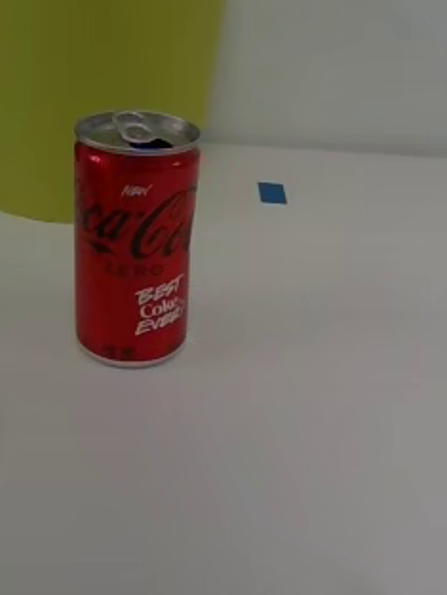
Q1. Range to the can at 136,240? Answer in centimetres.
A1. Approx. 30.4 cm.

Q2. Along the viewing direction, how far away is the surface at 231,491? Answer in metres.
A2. Approx. 0.280 m.

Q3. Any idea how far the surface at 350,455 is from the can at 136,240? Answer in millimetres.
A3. Approx. 123 mm.

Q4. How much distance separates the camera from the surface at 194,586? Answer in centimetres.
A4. Approx. 24.2 cm.

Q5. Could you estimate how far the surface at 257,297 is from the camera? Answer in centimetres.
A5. Approx. 40.8 cm.

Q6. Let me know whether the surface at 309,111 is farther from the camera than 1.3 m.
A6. Nope.

